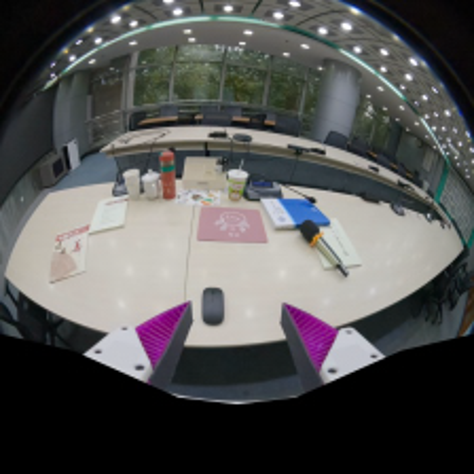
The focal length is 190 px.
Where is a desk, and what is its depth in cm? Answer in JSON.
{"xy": [149, 265], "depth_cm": 54.1}
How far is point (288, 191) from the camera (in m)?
1.020
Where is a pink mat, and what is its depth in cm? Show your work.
Position in the image: (233, 223)
Endpoints: (199, 225), (263, 225)
Size in the image = 263 - 199 = 64 px
True size ≈ 25.5 cm
Depth = focal length × true size / size in the image = 190 × 25.5 / 64 = 75.7 cm
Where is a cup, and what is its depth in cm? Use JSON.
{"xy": [238, 187], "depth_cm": 80.0}
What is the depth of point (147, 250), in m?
0.585
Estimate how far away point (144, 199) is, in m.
0.805
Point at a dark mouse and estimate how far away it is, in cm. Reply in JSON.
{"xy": [212, 305], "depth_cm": 44.4}
